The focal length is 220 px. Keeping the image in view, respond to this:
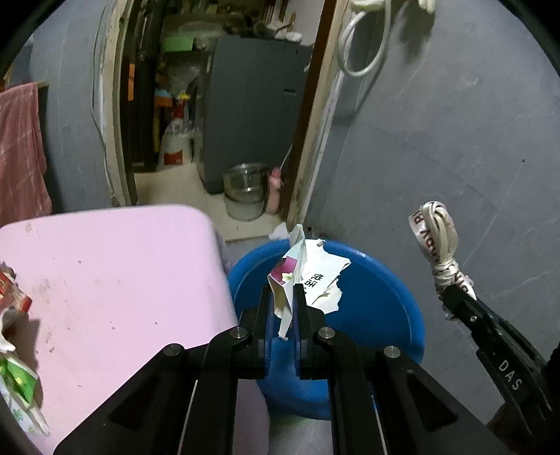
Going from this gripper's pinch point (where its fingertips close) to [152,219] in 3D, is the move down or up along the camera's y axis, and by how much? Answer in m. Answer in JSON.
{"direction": "up", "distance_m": 0.053}

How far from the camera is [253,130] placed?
3.207 feet

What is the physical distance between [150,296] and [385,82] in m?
0.800

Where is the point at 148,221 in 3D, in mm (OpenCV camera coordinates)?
(-145, -16, 202)

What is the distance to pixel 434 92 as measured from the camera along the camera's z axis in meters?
0.368

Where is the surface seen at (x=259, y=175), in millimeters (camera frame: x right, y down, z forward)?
(-94, -266, 921)

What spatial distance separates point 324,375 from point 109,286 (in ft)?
0.569

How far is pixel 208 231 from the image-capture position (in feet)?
0.703

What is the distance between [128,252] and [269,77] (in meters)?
1.016

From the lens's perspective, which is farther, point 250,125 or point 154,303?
point 250,125

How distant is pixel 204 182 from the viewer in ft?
3.536

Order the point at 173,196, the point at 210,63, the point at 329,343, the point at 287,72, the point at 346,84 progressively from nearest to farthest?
the point at 329,343, the point at 346,84, the point at 210,63, the point at 287,72, the point at 173,196

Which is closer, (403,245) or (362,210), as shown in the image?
(403,245)

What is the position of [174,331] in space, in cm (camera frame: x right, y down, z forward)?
(-7.2, 6.5, 12.2)

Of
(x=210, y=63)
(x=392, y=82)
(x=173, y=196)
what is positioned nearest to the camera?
(x=392, y=82)

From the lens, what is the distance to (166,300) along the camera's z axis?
0.458 feet

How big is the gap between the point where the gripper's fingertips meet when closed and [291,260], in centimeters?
3.0

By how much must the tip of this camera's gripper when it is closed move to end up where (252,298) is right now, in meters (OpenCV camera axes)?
(-0.040, 0.057, 0.170)

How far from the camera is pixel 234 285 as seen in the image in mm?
249

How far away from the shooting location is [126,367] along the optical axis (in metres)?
0.091

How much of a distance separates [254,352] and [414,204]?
622 millimetres

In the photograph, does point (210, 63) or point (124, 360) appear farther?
point (210, 63)

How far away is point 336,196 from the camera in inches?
34.15

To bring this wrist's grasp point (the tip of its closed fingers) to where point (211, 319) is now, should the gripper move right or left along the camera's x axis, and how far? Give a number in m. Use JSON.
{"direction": "left", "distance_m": 0.048}

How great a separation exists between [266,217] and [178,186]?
601 millimetres

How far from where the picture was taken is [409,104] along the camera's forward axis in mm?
462

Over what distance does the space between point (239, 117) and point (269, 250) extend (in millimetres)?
853
